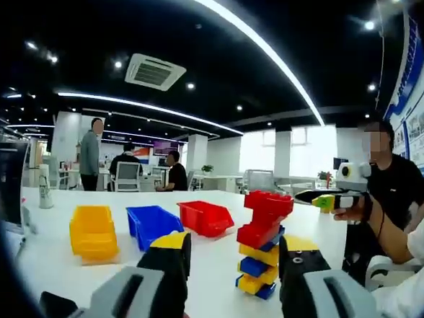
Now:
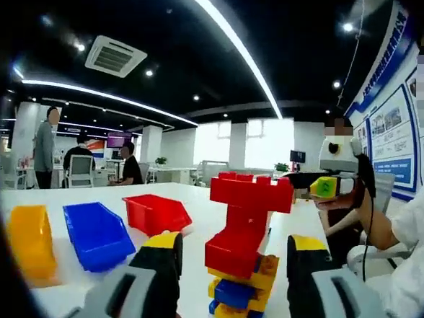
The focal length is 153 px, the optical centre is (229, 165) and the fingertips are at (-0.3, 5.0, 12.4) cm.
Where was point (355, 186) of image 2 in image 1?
[358, 202]
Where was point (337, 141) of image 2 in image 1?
[349, 166]
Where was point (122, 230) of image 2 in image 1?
[179, 228]
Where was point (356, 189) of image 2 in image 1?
[363, 204]
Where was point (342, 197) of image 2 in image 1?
[350, 211]
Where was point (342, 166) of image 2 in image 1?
[351, 186]
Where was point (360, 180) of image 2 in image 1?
[367, 197]
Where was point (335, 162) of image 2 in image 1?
[345, 183]
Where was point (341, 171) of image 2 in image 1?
[349, 190]
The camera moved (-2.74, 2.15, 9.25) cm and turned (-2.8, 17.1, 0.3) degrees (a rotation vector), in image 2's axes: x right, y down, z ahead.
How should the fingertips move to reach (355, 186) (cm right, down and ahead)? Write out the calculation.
Match in image 1: (358, 202)
Lens distortion: too large to triangulate
Depth by eye ~ 18.1 cm
Right of the camera ~ 19.9 cm
Down from the camera ~ 3.4 cm
Offset = (right, down, depth) - fingertips = (19.9, 3.4, 18.1) - (-0.3, 5.0, 12.4) = (20.2, -1.6, 5.7) cm
Is that point where the fingertips would close? no
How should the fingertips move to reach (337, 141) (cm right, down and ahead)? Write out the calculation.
Match in image 1: (349, 166)
Lens distortion: too large to triangulate
Depth by eye ~ 22.5 cm
Right of the camera ~ 19.4 cm
Down from the camera ~ -4.3 cm
Offset = (right, down, depth) - fingertips = (19.4, -4.3, 22.5) - (-0.3, 5.0, 12.4) = (19.7, -9.3, 10.1) cm
Is that point where the fingertips would close? no
